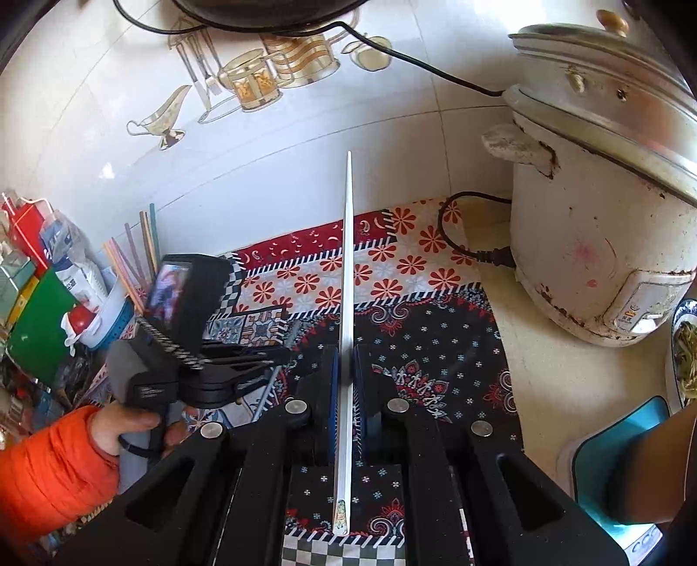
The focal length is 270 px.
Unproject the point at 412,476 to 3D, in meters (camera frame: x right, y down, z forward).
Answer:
(0.017, 0.044, 0.049)

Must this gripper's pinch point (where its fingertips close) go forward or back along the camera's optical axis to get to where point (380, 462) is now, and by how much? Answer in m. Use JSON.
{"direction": "back", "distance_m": 0.064}

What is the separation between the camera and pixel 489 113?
0.240 m

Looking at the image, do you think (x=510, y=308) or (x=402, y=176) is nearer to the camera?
(x=510, y=308)

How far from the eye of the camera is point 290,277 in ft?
1.298

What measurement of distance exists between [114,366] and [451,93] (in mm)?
396

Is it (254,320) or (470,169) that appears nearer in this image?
(470,169)

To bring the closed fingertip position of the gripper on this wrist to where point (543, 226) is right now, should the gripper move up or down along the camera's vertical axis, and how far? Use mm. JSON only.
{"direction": "up", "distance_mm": 88}

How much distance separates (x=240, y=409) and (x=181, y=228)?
313 mm

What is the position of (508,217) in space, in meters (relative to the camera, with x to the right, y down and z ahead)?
(0.231, -0.097, 0.309)

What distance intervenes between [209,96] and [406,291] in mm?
347

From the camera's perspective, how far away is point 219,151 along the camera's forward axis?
29.9 centimetres

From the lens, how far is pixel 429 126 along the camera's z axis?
10.52 inches

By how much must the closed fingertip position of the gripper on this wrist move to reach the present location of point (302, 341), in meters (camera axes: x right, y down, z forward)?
(-0.046, 0.028, 0.186)

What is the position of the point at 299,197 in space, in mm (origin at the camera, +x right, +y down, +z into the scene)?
(-57, -124, 354)

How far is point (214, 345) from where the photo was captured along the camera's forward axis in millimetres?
241

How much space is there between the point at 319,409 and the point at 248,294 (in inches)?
14.02

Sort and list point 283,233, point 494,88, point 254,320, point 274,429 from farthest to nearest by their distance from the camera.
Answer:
1. point 283,233
2. point 254,320
3. point 494,88
4. point 274,429

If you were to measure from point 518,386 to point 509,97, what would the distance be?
10.30 inches

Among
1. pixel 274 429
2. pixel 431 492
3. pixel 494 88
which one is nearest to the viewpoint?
pixel 431 492

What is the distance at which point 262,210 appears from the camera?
371 mm

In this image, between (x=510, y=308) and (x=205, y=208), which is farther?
(x=205, y=208)

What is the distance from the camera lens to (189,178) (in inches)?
12.86

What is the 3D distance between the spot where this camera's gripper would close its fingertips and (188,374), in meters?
0.101

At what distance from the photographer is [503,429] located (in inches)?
7.05

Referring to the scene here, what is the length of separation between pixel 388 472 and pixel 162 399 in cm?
18.7

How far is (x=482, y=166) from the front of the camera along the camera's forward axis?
29.5cm
